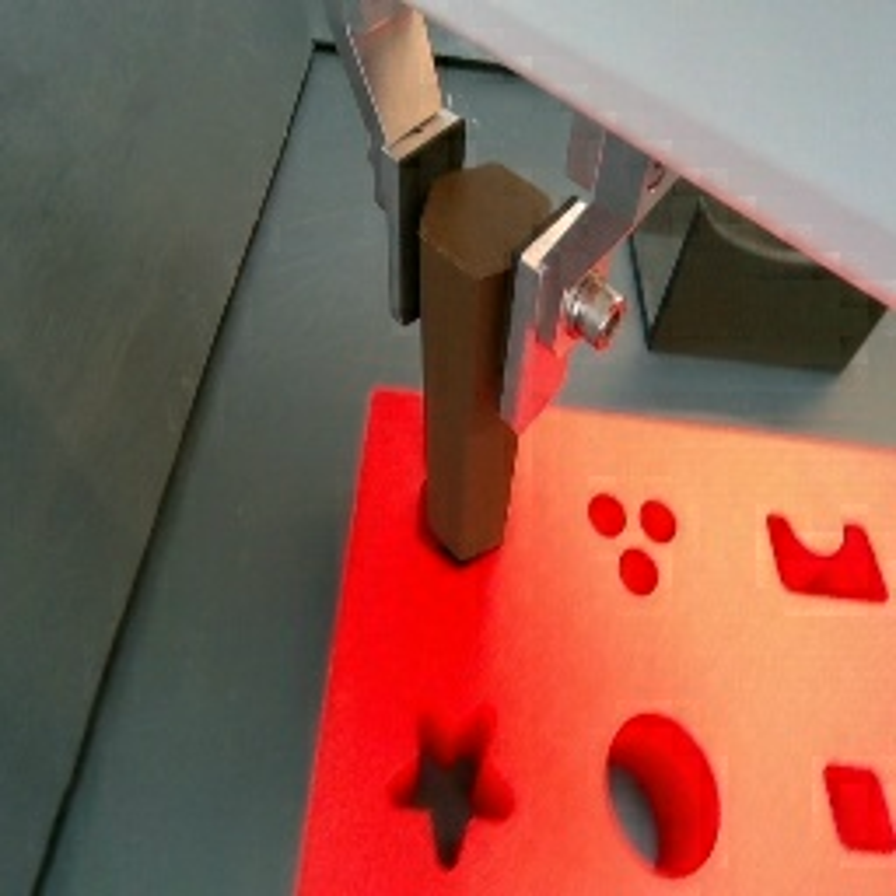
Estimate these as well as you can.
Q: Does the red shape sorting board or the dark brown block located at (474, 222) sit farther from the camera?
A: the red shape sorting board
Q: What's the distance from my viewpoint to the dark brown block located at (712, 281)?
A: 29.1 cm
